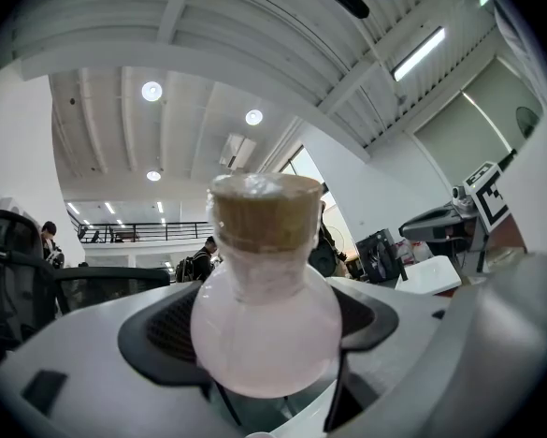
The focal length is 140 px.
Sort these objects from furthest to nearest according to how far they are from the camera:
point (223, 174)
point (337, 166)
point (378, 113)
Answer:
point (223, 174), point (337, 166), point (378, 113)

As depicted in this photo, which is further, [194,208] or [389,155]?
[194,208]

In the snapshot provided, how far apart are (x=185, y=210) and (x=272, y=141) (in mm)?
4713

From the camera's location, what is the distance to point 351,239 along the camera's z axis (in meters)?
3.663

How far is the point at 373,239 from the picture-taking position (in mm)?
2362

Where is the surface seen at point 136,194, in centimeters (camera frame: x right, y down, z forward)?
(-548.3, -95.6, 418.8)

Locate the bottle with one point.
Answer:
(266, 328)

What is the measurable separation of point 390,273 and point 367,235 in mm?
1194

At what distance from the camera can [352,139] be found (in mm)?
2202

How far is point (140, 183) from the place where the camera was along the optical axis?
4317mm

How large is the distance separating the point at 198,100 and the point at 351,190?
17.174ft

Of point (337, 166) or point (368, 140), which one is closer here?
point (368, 140)

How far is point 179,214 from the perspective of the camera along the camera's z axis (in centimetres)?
550.2

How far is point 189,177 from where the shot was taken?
596.1 cm

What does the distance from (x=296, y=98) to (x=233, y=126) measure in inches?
163.92

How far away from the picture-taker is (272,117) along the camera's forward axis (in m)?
4.595

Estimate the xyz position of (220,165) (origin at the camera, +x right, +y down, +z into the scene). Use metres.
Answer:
(-2.442, -2.484, 5.952)

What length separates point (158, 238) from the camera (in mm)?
4686
